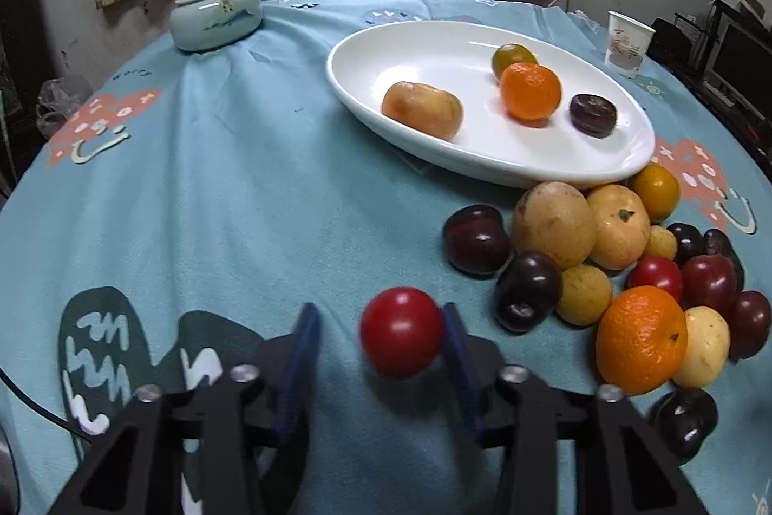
**Question:** Always grabbing the rightmost remaining item in view, which of the red tomato at pixel 400,325 or the paper cup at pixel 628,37 gets picked second?
**Answer:** the red tomato

**Question:** From the camera's view, can you rule out the paper cup being to the right of the red tomato at pixel 400,325?
**Answer:** no

**Question:** If this photo were flipped upside down, would the red tomato at pixel 400,325 appear above the paper cup?
**Answer:** yes

**Question:** Would it be a mistake to say the paper cup is farther from the camera than the red tomato at pixel 400,325?
**Answer:** no

**Question:** If someone said the red tomato at pixel 400,325 is nearer the camera than the paper cup, would they be wrong or right?
**Answer:** right

